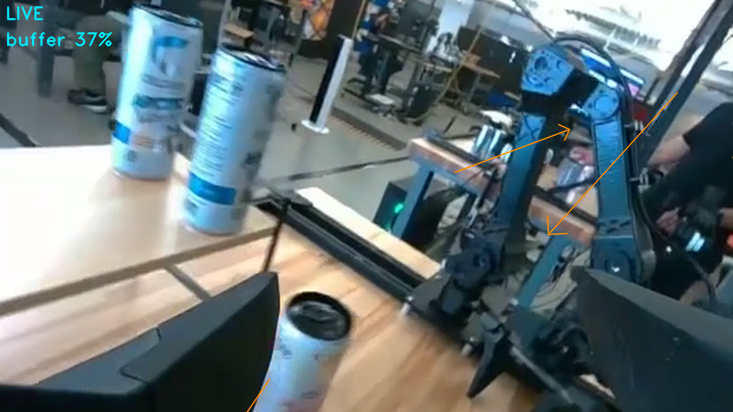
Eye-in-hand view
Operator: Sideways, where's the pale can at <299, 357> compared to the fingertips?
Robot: Left: 7.9 cm.
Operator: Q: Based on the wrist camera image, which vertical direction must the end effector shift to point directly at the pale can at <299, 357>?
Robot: Down.
